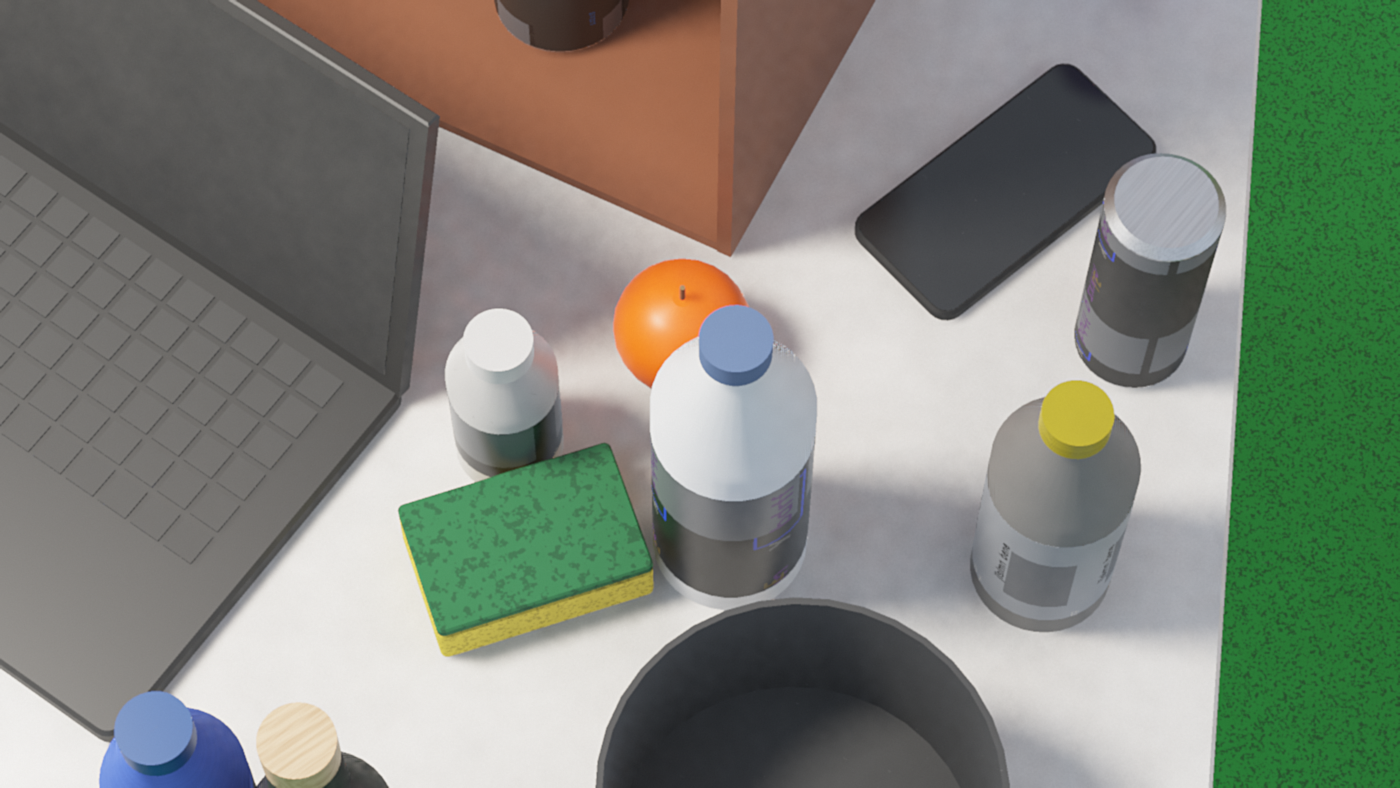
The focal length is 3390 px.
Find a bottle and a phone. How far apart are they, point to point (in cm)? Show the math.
Bottle: pixel (732, 462), depth ≈ 138.9 cm
Phone: pixel (1002, 191), depth ≈ 160.6 cm
Gap in the image plane ≈ 18.0 cm
Depth gap = 160.6 - 138.9 = 21.7 cm
Straight-line distance = sqrt(gap in the image plane^2 + depth gap^2) = sqrt(18.0^2 + 21.7^2) = 28.2 cm
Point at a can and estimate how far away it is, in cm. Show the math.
Pixel: (1148, 269)
Opposite edges: (1091, 256), (1205, 285)
Size in pixels = sqrt((1205 - 1091)^2 + (285 - 256)^2) = 118 px
Physical size ≈ 5.1 cm
Depth = focal length * physical size / size in pixels = 3390 * 5.1 / 118 = 146.5 cm
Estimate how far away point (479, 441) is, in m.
1.501
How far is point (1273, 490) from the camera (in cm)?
238.8
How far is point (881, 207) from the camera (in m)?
1.602
